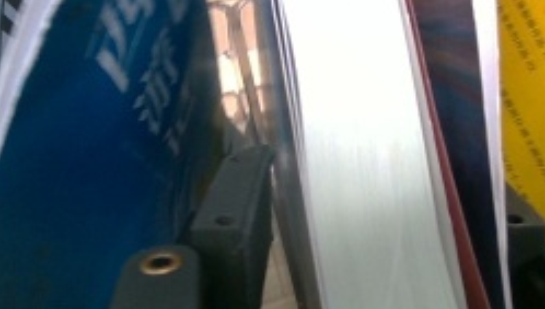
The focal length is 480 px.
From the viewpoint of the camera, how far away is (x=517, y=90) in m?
0.116

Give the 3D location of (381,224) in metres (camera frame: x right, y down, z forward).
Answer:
(0.016, 0.010, 0.069)

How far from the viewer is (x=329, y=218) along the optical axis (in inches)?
2.70

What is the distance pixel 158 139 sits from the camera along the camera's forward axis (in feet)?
0.438

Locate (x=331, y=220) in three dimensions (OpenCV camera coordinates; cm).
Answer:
(0.9, 1.0, 6.9)

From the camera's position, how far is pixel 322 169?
7.0 centimetres

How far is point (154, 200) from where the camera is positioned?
137 millimetres

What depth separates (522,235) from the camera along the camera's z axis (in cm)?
7.0

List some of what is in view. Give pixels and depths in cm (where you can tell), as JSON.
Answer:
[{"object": "dark red book", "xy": [366, 163], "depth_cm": 7.0}, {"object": "blue book", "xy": [103, 130]}]

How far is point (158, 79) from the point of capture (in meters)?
0.123

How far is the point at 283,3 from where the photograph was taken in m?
0.074
